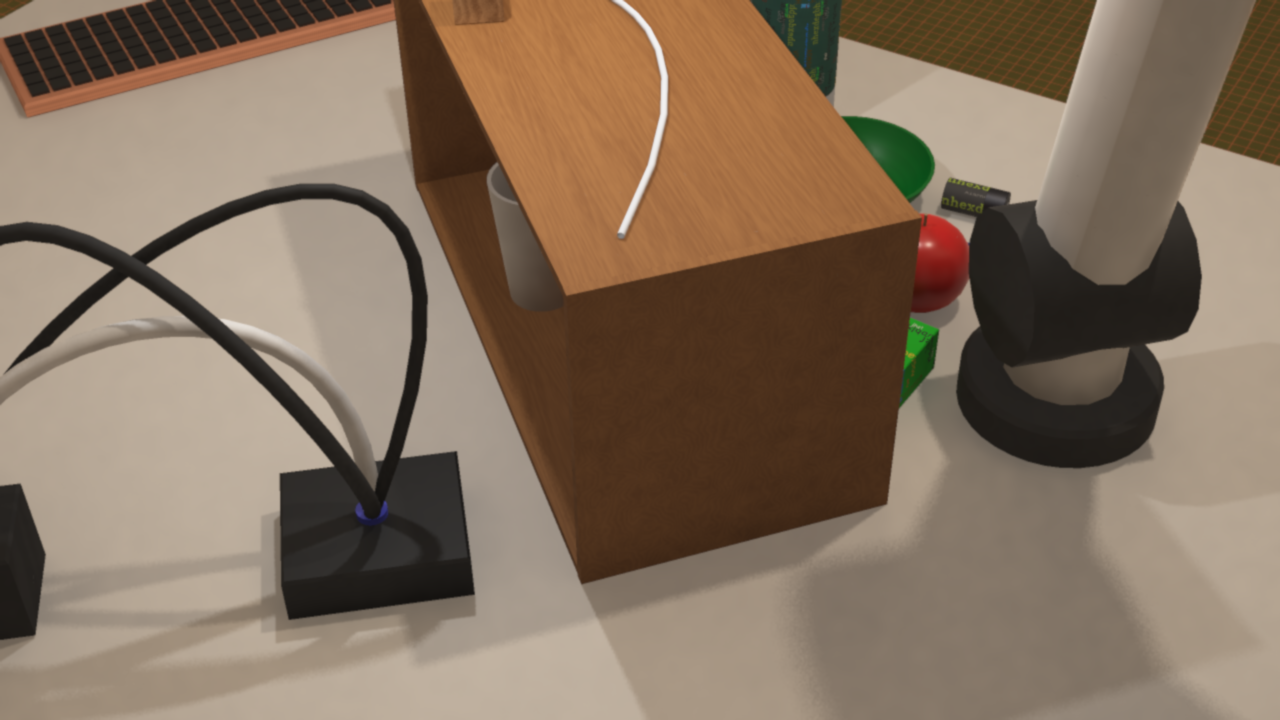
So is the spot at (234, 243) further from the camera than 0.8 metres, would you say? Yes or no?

Yes.

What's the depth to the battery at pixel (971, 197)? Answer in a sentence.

The battery at pixel (971, 197) appears at a camera distance of 1.35 metres.

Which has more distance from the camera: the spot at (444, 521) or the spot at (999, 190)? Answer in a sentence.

Measured from the camera, the farther of the spot at (999, 190) and the spot at (444, 521) is the spot at (999, 190).

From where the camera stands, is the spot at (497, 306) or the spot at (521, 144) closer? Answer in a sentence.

Of the spot at (497, 306) and the spot at (521, 144), the lower depth value goes to the spot at (521, 144).

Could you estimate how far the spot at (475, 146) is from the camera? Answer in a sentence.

In this image, the depth of the spot at (475, 146) is roughly 1.39 metres.

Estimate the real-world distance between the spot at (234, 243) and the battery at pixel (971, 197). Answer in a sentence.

The real-world distance between the spot at (234, 243) and the battery at pixel (971, 197) is approximately 0.59 metres.

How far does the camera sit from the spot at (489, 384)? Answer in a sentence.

The spot at (489, 384) appears at a camera distance of 1.22 metres.

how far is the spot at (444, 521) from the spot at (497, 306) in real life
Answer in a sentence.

The spot at (497, 306) and the spot at (444, 521) are 0.25 metres apart.

